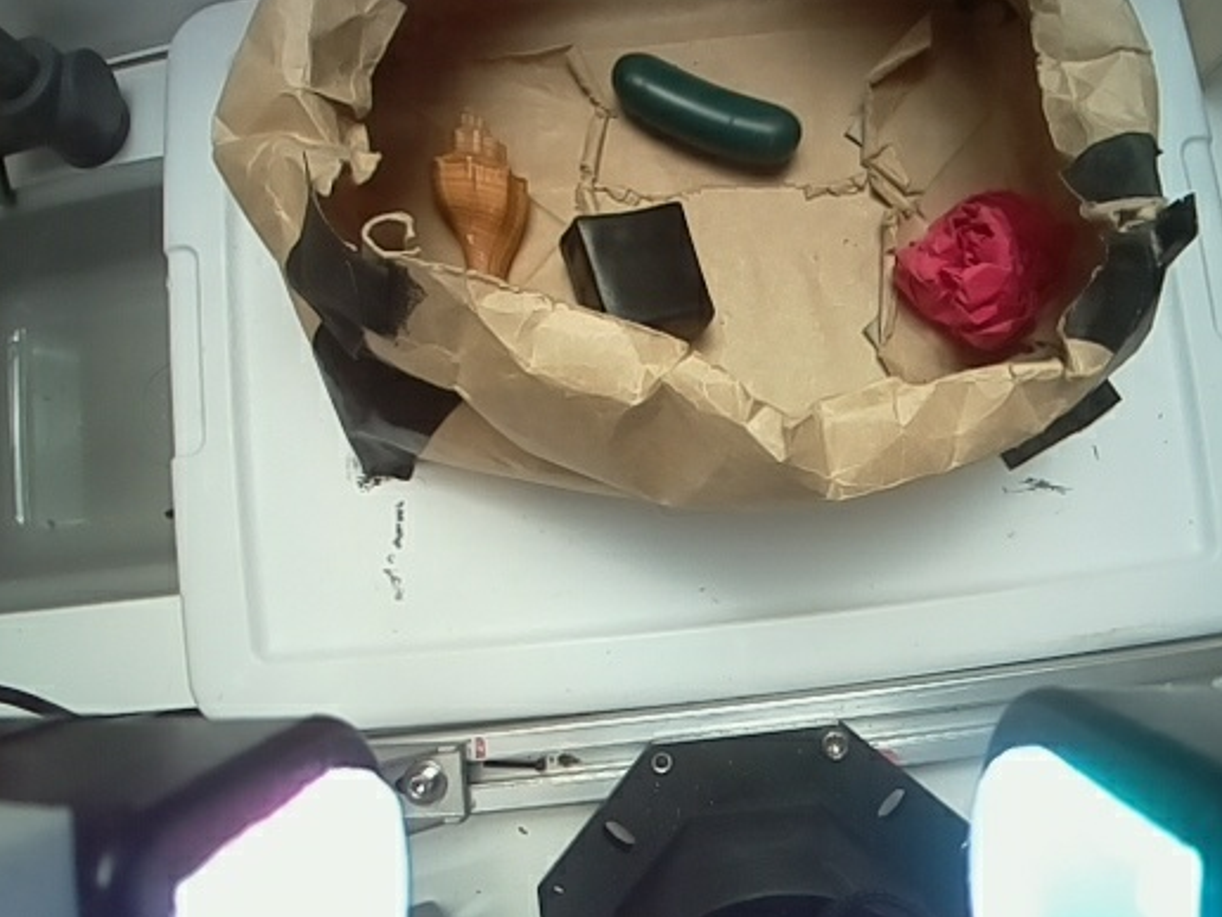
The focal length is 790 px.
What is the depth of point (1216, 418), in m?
0.32
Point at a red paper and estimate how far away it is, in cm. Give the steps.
Position in the image: (979, 276)
Endpoints: (940, 325), (1029, 197)
Apparent size = √((1029 - 940)² + (325 - 197)²) = 156 px
Actual size ≈ 5.8 cm
Distance from the camera = focal length · actual size / apparent size = 790 · 5.8 / 156 = 29.4 cm
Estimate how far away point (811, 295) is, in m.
0.32
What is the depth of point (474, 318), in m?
0.20
